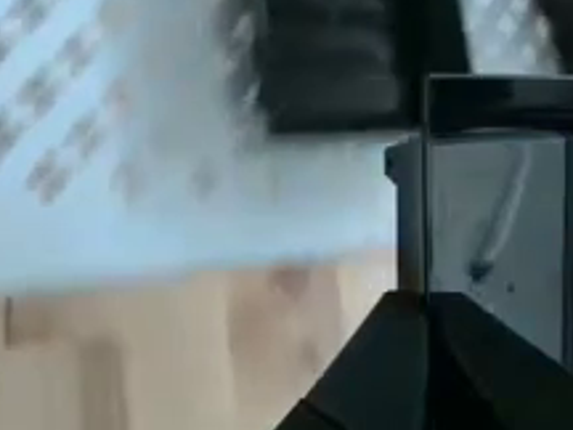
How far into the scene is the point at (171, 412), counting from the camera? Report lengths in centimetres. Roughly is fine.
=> 33 cm
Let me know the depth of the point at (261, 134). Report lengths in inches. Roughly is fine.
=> 7 in
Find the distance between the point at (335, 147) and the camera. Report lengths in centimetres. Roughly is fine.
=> 20 cm
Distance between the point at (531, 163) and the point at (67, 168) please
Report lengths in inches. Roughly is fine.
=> 3 in
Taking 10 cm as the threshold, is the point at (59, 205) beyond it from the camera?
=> yes
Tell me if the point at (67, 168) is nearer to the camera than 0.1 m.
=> no
